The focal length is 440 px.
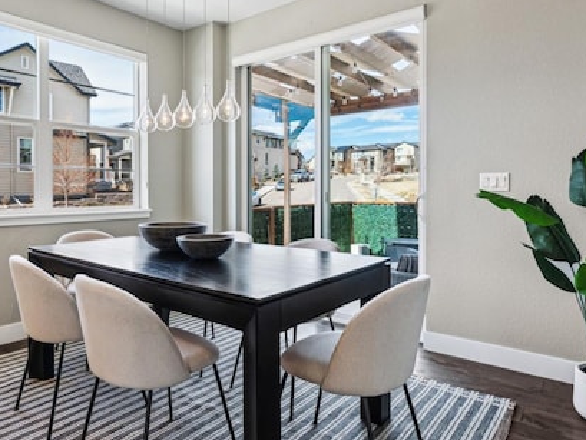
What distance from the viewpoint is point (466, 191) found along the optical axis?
3.06 metres

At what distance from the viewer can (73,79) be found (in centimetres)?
350

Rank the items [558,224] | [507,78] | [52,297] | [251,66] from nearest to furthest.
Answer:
[52,297] < [558,224] < [507,78] < [251,66]

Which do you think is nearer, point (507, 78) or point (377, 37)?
point (507, 78)

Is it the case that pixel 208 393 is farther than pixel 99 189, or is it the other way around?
pixel 99 189

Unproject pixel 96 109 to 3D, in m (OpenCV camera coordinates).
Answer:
(-1.74, -0.98, 3.68)

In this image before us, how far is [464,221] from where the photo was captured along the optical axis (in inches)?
121

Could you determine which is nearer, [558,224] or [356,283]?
[356,283]

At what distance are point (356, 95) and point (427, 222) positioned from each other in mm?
1196

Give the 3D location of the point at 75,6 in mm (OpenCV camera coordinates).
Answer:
(-1822, -1785, 3416)

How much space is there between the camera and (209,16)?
4018mm

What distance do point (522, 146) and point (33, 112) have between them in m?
3.49

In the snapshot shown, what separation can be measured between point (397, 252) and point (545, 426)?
4.97 feet

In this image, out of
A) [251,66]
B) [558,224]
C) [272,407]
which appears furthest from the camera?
[251,66]

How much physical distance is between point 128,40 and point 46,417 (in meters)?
3.18

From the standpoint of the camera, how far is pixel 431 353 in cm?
318

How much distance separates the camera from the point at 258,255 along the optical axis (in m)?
2.24

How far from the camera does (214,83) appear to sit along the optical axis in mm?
4197

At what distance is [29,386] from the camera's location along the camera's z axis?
239 centimetres

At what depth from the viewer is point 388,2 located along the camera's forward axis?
3274 millimetres

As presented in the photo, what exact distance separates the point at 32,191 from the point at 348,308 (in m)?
2.72

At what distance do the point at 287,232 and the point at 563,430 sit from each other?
8.14 feet

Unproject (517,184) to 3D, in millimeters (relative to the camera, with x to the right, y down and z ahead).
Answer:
(1386, -231, 2886)
